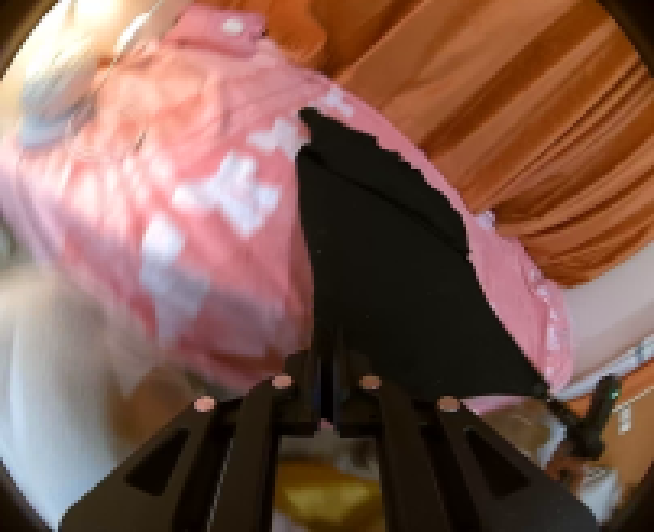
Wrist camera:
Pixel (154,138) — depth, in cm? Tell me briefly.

It's 22.4 cm away.

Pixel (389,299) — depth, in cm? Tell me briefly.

28.4 cm.

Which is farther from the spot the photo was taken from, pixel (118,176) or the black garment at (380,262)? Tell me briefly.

I think the black garment at (380,262).

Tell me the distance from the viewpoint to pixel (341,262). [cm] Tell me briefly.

I'd estimate 27.9 cm.

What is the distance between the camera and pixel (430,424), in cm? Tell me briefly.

About 6.3 cm from the camera.

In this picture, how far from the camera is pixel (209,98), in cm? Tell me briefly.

Looks like 30.2 cm.

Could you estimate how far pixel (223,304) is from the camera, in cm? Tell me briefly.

20.2 cm, roughly.

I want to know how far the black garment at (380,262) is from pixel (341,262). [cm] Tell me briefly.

Roughly 5.8 cm in a straight line.

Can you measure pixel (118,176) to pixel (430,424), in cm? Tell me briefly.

Somewhere around 31.0 cm.

